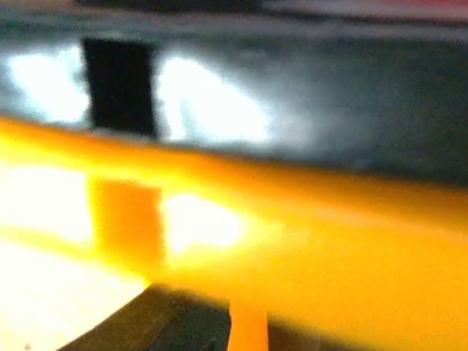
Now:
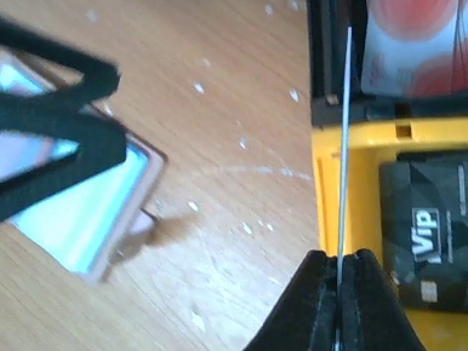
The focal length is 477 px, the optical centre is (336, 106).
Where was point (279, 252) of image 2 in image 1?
hidden
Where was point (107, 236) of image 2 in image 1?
out of view
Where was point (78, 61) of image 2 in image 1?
out of view
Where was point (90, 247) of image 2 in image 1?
out of view
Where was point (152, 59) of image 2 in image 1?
out of view
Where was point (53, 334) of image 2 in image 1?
out of view
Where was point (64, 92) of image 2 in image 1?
out of view
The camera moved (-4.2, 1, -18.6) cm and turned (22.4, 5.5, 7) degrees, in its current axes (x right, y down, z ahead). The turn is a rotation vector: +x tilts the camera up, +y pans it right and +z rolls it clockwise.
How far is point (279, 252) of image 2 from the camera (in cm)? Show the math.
Same point in image 1: hidden, so can't triangulate
Depth ≈ 30.3 cm
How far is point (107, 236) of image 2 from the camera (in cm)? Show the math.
Same point in image 1: out of view, so can't triangulate
Depth ≈ 32.4 cm
